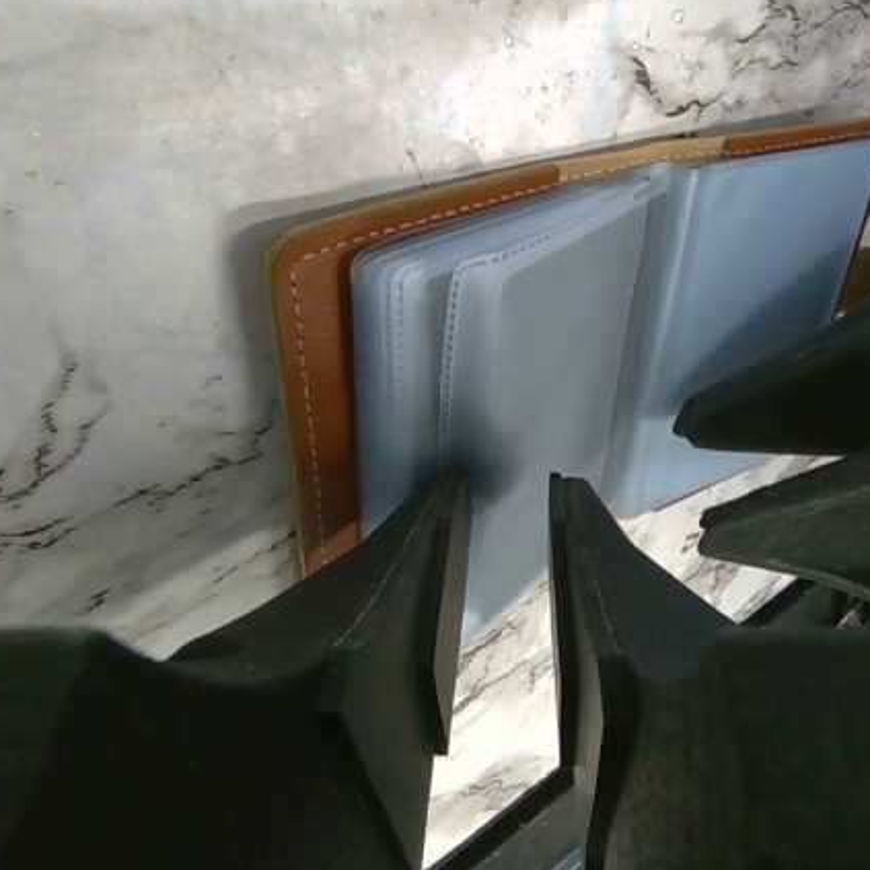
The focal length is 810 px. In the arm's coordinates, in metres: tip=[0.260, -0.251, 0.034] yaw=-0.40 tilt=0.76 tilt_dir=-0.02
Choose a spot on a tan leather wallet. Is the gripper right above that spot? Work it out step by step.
Tan leather wallet: pixel (309, 268)
Spot straight below the gripper: (481, 476)
Error right in the picture ≈ -0.023 m
Error up in the picture ≈ 0.050 m
Picture right, in the arm's axes = (cos(yaw), sin(yaw)) = (cos(-0.40), sin(-0.40)) = (0.921, -0.389)
Picture up, in the arm's axes = (-sin(yaw), cos(yaw)) = (0.389, 0.921)
Move = error right × picture right + error up × picture up = -0.023 × (0.921, -0.389) + 0.050 × (0.389, 0.921) = (-0.002, 0.055) m
Target = tip + move = (0.260, -0.251) + (-0.002, 0.055) = (0.258, -0.196) m
Length of the move = √((-0.002)² + 0.055²) = 0.055 m
Lined up (within 0.02 m)? 0.055 ≥ 0.02, so no
